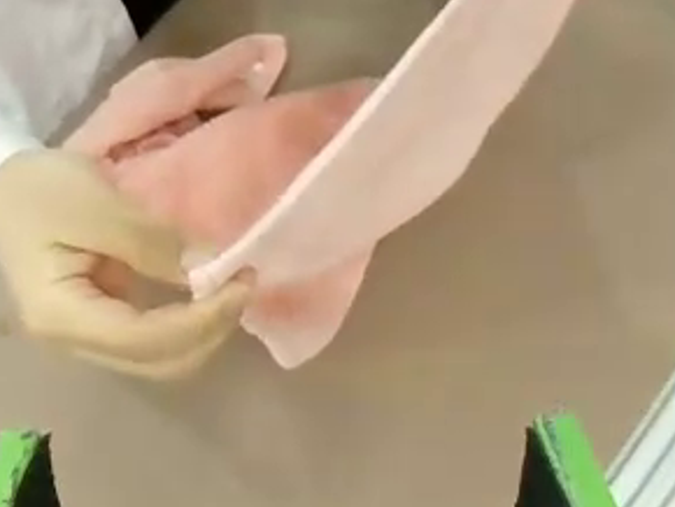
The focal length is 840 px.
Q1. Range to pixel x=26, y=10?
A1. Approx. 0.687 m

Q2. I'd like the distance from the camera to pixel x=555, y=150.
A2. Approx. 0.743 m

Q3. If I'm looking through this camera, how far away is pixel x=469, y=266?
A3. Approx. 0.718 m

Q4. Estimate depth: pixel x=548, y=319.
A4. Approx. 0.697 m

